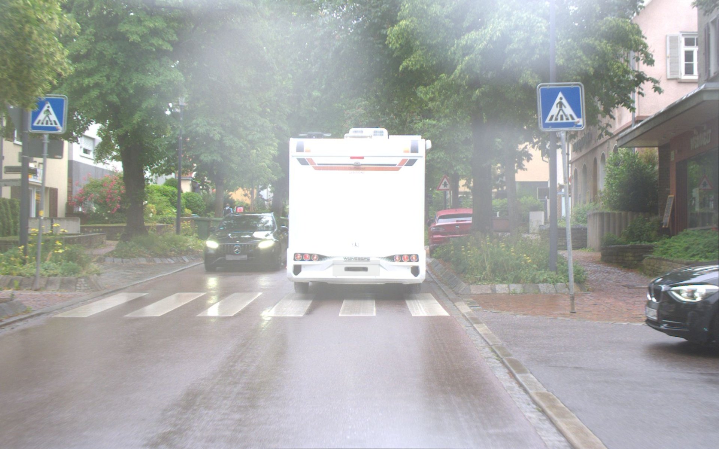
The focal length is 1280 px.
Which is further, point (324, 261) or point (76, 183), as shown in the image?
point (76, 183)

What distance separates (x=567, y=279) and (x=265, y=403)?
13.4 meters

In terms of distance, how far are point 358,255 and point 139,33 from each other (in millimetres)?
13529

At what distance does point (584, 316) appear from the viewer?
1756 cm

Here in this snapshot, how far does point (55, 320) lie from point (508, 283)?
8363 mm

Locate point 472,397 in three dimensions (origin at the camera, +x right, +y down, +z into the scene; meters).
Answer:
(0.92, 1.40, 10.18)

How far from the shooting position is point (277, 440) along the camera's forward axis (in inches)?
331

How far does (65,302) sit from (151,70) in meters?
13.4

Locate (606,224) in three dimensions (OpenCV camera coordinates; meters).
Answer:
(7.52, 0.13, 38.71)

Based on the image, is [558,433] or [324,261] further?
[324,261]

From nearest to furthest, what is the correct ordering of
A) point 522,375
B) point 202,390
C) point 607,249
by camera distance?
1. point 202,390
2. point 522,375
3. point 607,249

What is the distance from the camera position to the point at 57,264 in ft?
75.3

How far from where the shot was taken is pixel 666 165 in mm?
38340

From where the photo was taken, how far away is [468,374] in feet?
37.5

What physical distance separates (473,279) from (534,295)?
209 cm

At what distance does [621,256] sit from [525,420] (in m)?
23.0

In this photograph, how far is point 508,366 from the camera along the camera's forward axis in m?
12.2

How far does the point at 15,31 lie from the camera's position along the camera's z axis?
16.5 meters

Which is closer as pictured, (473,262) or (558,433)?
(558,433)

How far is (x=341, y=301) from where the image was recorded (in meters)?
20.3

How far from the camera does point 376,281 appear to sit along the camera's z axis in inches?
799

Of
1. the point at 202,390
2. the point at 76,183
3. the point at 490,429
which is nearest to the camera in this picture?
the point at 490,429

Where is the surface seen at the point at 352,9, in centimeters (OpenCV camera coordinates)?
(-11, -459, 2812)
